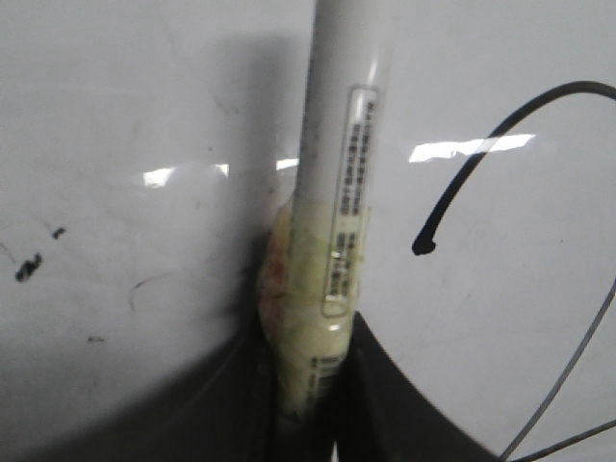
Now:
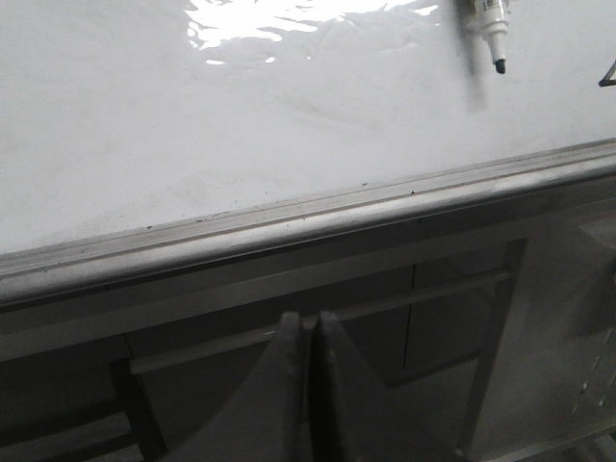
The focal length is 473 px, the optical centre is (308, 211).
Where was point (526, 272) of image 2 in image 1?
out of view
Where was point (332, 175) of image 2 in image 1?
out of view
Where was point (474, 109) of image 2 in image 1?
out of view
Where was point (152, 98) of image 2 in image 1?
out of view
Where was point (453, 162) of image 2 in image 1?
out of view
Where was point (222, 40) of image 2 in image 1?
out of view
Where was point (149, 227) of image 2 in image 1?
out of view
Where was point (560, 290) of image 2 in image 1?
out of view
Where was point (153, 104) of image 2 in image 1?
out of view
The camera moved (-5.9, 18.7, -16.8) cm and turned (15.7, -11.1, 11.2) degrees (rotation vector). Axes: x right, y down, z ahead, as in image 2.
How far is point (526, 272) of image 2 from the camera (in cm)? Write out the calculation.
Same point in image 1: out of view, so can't triangulate
Depth by eye ≈ 35.7 cm
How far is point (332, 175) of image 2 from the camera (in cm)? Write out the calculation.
Same point in image 1: out of view, so can't triangulate
Depth by eye ≈ 24.7 cm
